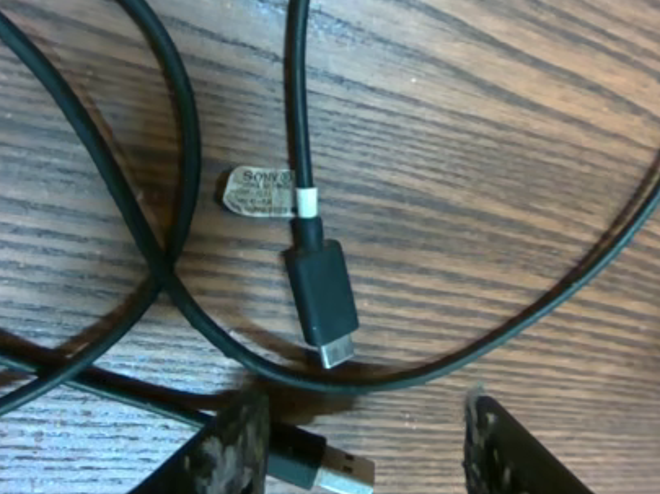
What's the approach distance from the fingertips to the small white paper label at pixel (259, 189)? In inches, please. 1.2 in.
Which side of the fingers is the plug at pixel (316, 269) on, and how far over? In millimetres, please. Left by 11 mm.
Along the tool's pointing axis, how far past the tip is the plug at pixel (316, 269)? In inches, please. 1.1 in.
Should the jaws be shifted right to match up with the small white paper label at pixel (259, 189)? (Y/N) N.
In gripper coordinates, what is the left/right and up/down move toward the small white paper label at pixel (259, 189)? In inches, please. Left by 0.9 in, up by 1.3 in.
